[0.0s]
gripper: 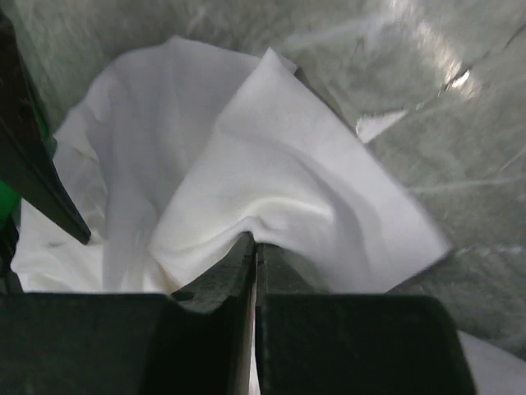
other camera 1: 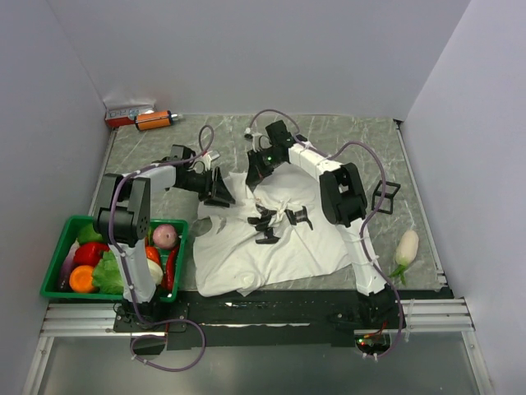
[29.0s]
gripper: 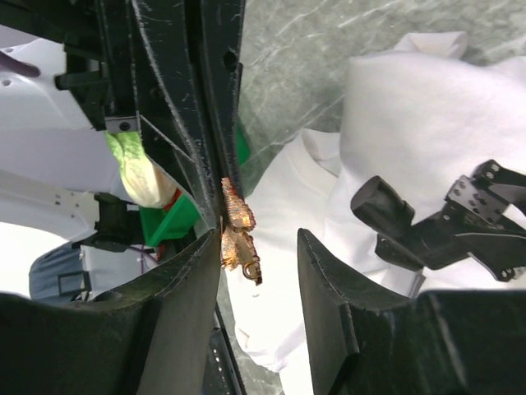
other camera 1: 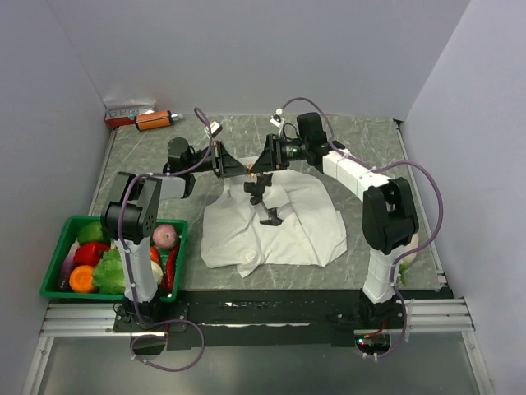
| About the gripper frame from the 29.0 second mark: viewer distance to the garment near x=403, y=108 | 17.6cm |
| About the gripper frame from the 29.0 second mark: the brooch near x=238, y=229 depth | 14.2cm |
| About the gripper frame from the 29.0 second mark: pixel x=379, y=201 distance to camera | 22.1cm |
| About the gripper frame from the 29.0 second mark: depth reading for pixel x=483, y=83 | 15.1cm |
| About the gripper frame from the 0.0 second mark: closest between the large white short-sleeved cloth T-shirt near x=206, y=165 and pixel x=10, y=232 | the large white short-sleeved cloth T-shirt near x=206, y=165 |
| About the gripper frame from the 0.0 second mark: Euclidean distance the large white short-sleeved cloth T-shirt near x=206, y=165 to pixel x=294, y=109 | 5.5cm |
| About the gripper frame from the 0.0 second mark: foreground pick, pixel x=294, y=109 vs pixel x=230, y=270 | pixel x=230, y=270 |
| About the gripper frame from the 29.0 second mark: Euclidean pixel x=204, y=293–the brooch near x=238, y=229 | 3.6cm |
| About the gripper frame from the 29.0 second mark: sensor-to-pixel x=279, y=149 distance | 40.1cm |
